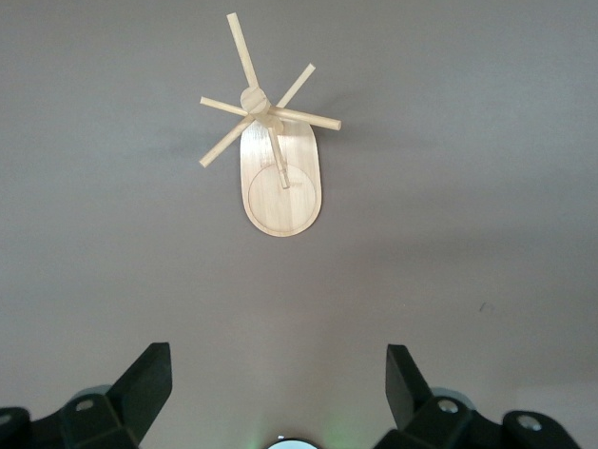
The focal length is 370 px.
The depth of point <311, 410> is 72.5 centimetres.
From where the picture was taken, point <463, 319> is about 68.9 centimetres away.
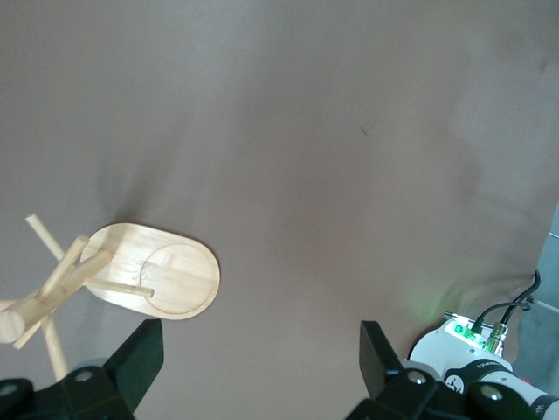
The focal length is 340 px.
The depth of point <424, 62> is 66.2 centimetres.
From where the picture was taken, point <498, 65> is about 70.4 centimetres away.
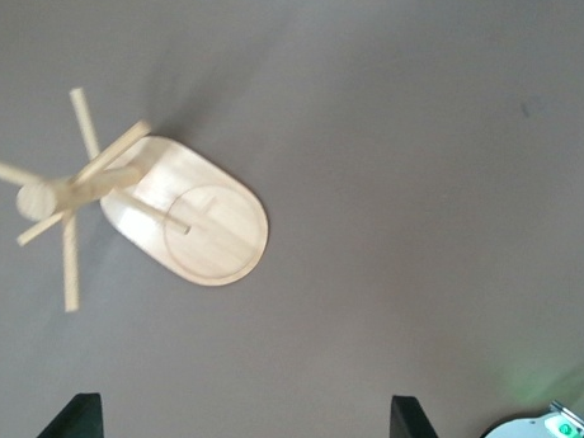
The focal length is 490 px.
The depth of point <338, 241> is 64.1 centimetres.
From where the picture was taken, point <458, 144> is about 63.8 centimetres away.
